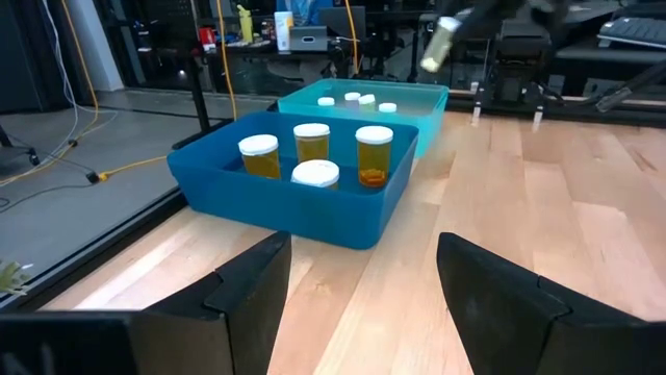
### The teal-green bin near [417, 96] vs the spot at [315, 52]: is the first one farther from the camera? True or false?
False

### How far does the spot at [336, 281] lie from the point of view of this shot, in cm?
29.5 cm

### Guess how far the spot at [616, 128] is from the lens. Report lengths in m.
0.578 m

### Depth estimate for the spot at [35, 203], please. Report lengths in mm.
1957 mm

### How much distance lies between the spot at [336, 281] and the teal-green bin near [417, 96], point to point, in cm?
45.0 cm

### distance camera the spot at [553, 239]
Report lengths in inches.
13.1 in

